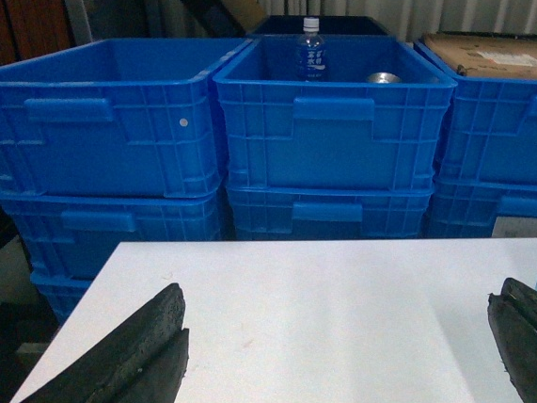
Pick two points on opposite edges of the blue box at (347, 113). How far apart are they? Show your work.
Real size ≈ 28.9 cm
Endpoints: (225, 113), (443, 113)
Size in pixels = 443 - 225 = 218 px
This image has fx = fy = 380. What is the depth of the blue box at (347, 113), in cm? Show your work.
Depth = focal length * real size / size in pixels = 380 * 28.9 / 218 = 50.4 cm
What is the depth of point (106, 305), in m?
0.44
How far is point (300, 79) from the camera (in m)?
0.80
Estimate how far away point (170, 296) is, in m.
0.09
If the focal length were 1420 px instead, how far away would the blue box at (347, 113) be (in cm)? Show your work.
Depth = focal length * real size / size in pixels = 1420 * 28.9 / 218 = 188.2 cm
